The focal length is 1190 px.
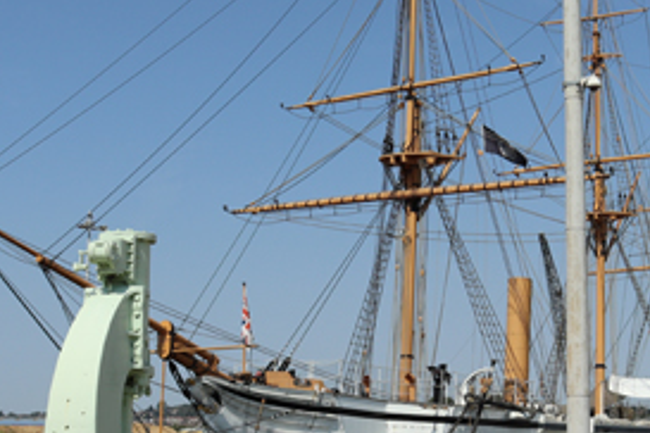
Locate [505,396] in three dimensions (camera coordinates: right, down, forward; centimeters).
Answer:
(532, 528, 3490)

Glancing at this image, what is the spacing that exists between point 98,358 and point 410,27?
2558cm

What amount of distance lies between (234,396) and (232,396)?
5 centimetres

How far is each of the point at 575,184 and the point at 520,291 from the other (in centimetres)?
2247

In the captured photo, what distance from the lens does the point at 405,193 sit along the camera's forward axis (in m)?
37.1

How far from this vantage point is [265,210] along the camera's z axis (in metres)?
38.2

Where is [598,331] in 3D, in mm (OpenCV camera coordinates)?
(11588, 4915, 49886)

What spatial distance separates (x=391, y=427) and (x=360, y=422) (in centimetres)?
86

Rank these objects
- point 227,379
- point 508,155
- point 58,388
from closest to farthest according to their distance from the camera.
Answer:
point 58,388 → point 227,379 → point 508,155

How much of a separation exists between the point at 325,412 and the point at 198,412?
9.60 ft

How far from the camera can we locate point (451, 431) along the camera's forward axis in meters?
29.3

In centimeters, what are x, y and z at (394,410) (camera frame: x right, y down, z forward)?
(170, 473, 2928)

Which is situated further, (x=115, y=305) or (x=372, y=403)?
(x=372, y=403)

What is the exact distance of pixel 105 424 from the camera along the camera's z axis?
14813 millimetres

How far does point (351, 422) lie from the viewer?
28849 millimetres

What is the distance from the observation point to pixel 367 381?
3288 cm

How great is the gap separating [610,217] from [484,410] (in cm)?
2336

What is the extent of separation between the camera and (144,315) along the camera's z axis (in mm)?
15510

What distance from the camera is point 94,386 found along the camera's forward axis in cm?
1463

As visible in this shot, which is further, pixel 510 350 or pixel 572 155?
pixel 510 350

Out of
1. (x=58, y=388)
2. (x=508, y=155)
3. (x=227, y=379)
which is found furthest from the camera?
(x=508, y=155)

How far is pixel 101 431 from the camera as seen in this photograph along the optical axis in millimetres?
14718
